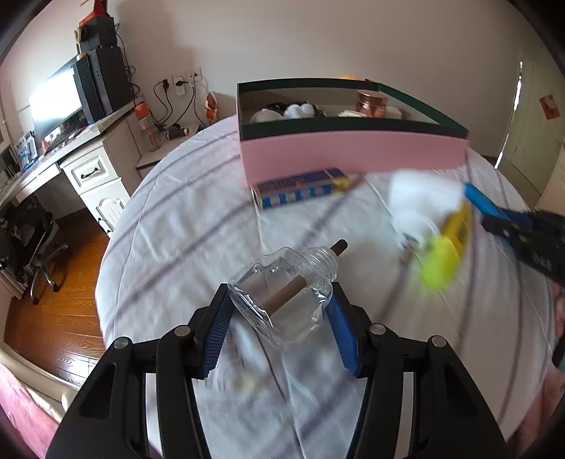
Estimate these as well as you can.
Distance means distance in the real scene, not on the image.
distance from the point at (x=447, y=150) to the point at (x=100, y=259) ... 62.3 inches
which nearer the point at (x=126, y=293) or the point at (x=154, y=66) ... the point at (x=126, y=293)
the point at (x=325, y=323) depth (from camera) ... 4.2 inches
distance between the point at (x=415, y=78) and the point at (x=154, y=66) ... 68.2 inches
